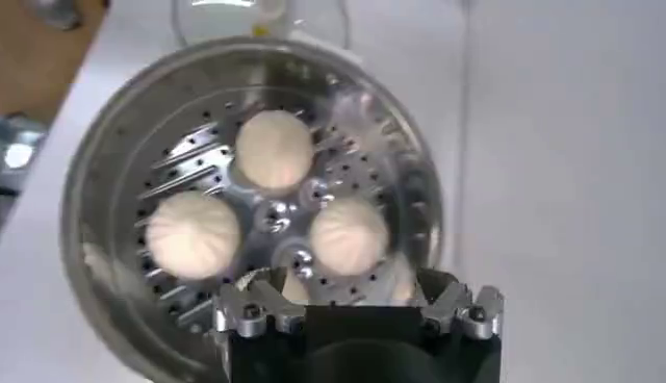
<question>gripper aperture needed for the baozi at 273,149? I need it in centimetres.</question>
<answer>7.6</answer>
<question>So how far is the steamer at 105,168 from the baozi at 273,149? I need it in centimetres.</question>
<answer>13.8</answer>
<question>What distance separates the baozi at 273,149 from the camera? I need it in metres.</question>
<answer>0.325</answer>
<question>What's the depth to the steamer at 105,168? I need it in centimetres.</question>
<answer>27.9</answer>
